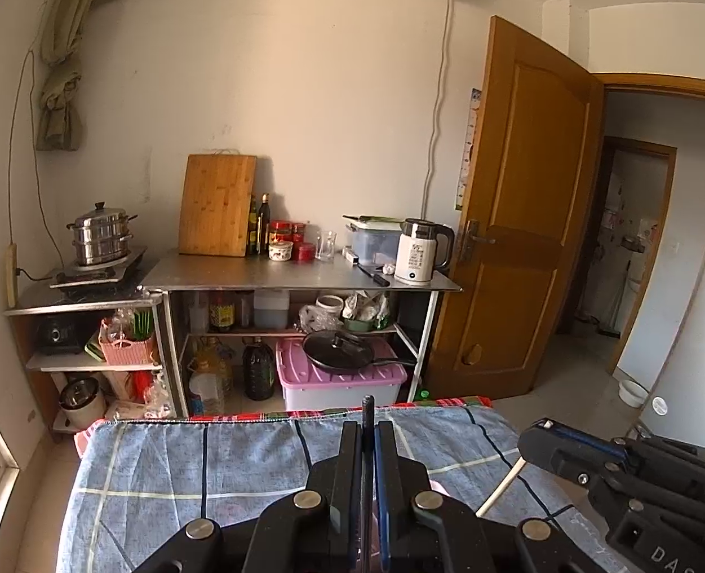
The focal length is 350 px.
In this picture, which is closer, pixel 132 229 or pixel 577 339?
pixel 132 229

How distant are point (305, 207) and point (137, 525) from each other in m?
1.405

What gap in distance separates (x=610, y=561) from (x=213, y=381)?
1.529 meters

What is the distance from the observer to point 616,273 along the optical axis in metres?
2.994

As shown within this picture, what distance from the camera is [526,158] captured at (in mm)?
1331

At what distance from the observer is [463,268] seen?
1451mm

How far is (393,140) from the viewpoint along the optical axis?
154.2 cm

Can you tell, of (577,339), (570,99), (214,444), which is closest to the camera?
(214,444)

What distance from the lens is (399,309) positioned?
5.599ft

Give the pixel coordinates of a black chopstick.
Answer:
[367,488]

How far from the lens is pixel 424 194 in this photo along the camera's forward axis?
1674mm

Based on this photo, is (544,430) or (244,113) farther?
(244,113)

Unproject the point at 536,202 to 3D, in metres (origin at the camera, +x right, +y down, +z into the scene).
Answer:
(0.839, -0.422, 1.424)

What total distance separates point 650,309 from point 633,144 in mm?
1395

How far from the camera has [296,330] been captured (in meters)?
1.544

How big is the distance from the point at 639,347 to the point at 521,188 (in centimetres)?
189.7

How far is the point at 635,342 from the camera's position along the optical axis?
208.5 centimetres

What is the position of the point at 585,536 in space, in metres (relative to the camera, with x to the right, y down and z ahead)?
(0.356, 0.362, 0.331)
